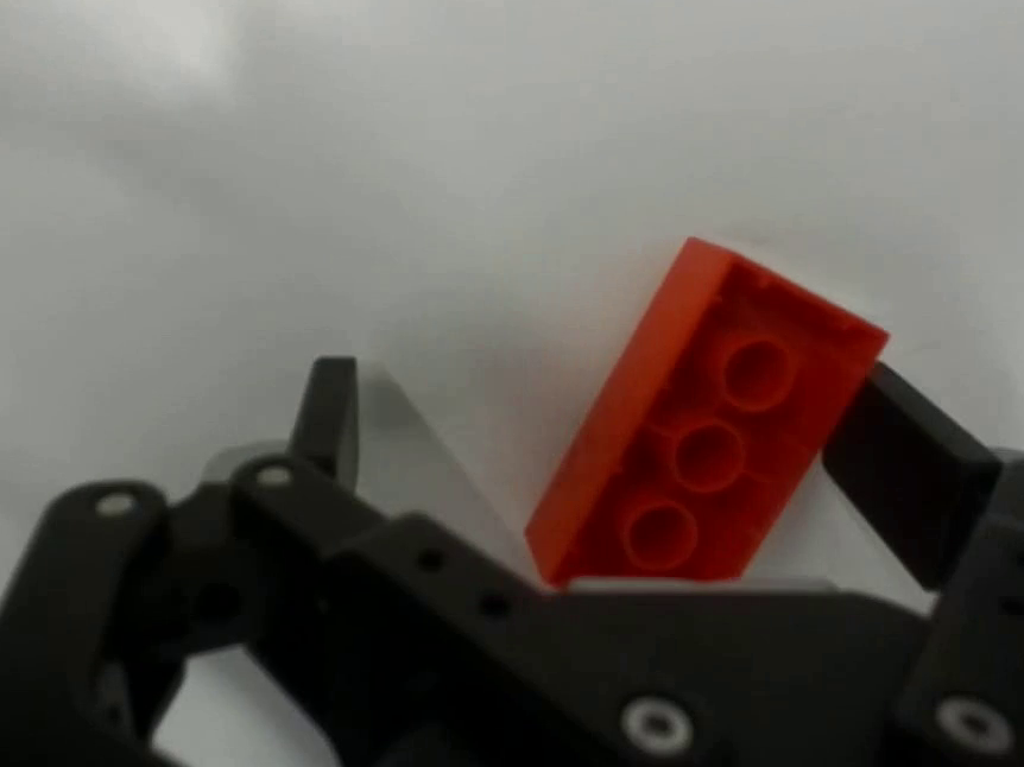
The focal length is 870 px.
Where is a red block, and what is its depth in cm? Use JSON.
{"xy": [706, 417], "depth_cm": 14.9}
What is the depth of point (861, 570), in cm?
18.3
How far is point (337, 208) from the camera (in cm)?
15.6
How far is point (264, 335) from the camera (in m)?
0.161
